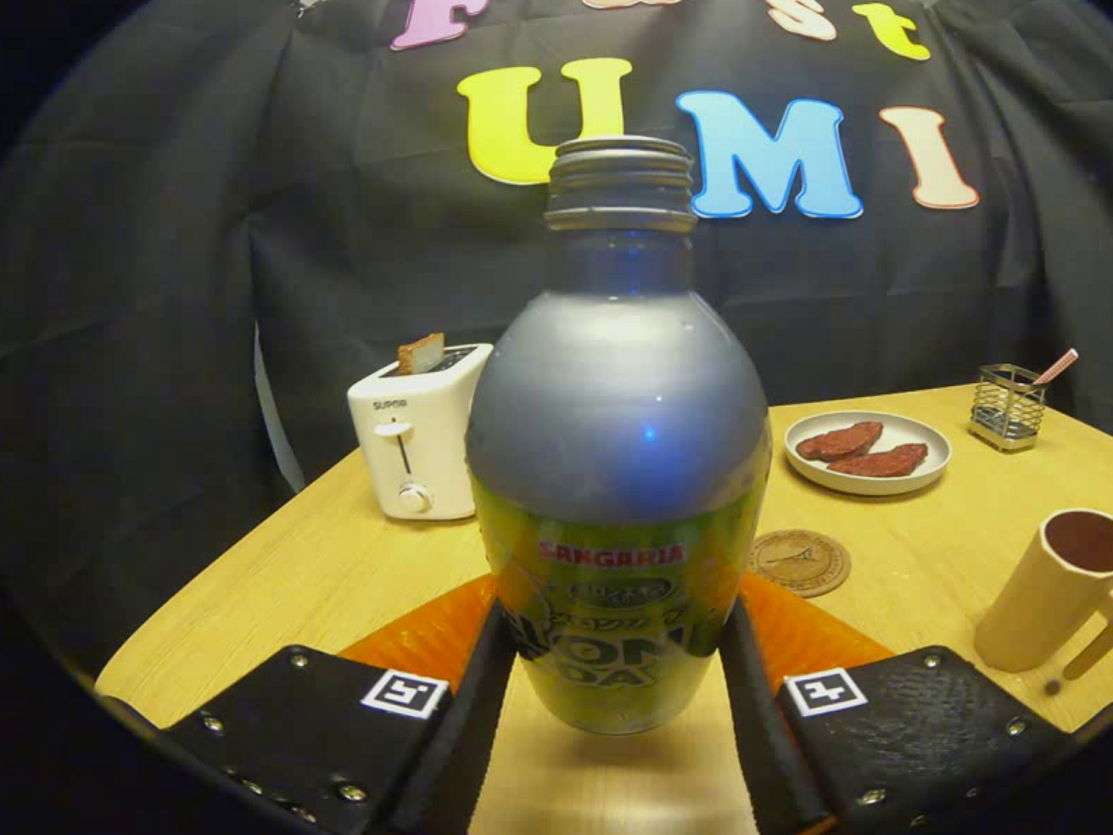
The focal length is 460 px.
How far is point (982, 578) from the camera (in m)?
0.247
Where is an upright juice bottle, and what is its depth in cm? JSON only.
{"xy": [617, 458], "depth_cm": 7.3}
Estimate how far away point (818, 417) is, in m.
0.585
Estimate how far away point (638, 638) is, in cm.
9.0
